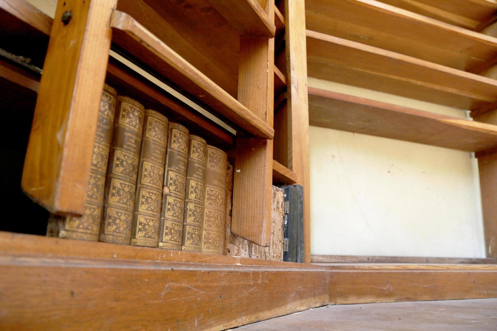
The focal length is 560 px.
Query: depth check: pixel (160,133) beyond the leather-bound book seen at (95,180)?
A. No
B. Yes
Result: B.
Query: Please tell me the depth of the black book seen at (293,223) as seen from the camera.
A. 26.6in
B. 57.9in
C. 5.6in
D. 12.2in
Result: B.
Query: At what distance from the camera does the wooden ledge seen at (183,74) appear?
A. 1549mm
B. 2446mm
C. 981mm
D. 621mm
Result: C.
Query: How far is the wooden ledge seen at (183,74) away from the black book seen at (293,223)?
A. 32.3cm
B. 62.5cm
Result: B.
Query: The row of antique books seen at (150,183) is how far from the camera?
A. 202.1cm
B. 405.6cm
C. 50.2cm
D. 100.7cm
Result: D.
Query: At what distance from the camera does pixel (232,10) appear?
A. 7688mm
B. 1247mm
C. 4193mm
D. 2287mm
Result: B.
